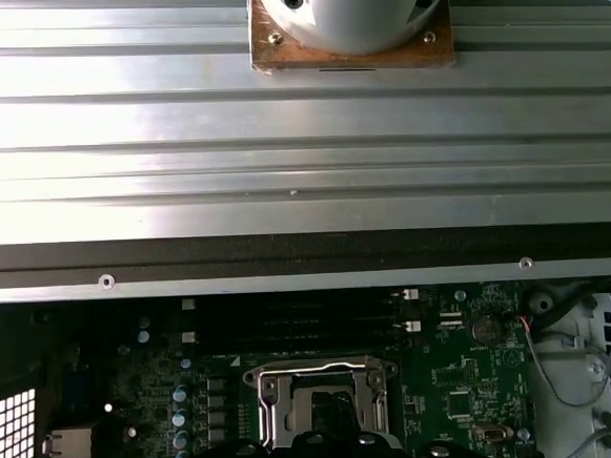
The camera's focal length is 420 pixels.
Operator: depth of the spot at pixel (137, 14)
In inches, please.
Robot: 13.2 inches
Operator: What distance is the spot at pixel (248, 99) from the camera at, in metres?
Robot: 0.327 metres
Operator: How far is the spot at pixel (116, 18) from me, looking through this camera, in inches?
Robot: 13.1 inches
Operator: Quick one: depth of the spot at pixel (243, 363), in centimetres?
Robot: 27.3 centimetres
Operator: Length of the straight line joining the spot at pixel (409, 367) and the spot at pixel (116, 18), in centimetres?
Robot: 34.8 centimetres
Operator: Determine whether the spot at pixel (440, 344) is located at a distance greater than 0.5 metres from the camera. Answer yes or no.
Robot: No
